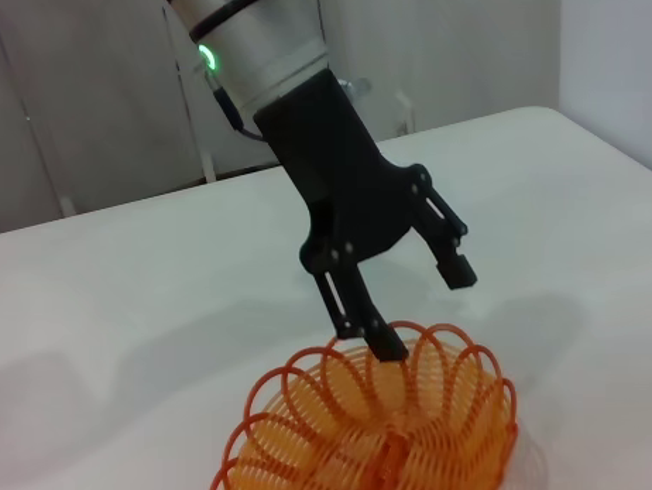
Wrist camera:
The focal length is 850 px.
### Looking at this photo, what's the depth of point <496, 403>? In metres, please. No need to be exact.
approximately 0.46 m

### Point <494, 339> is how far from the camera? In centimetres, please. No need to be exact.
approximately 55 cm

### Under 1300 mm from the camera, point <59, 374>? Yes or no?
yes

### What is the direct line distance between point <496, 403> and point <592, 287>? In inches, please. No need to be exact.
approximately 6 in

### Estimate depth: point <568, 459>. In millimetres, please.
approximately 454 mm

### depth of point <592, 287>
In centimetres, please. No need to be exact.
approximately 58 cm

